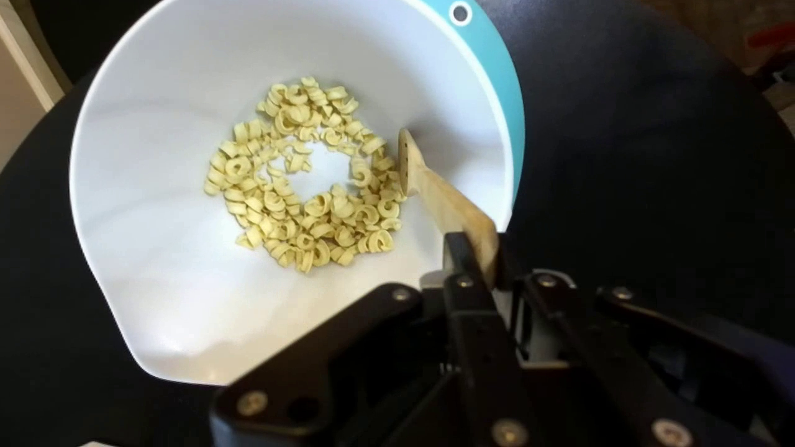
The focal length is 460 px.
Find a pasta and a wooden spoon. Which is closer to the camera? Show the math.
Pasta: at (313, 233), depth ~ 43.5 cm
Wooden spoon: at (459, 216), depth ~ 17.4 cm
Depths: 17.4 < 43.5
Closer to the camera: wooden spoon
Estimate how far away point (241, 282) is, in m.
0.405
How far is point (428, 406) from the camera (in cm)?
8.7
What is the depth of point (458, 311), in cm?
10.9
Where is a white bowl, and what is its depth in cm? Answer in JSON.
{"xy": [211, 308], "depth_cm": 36.8}
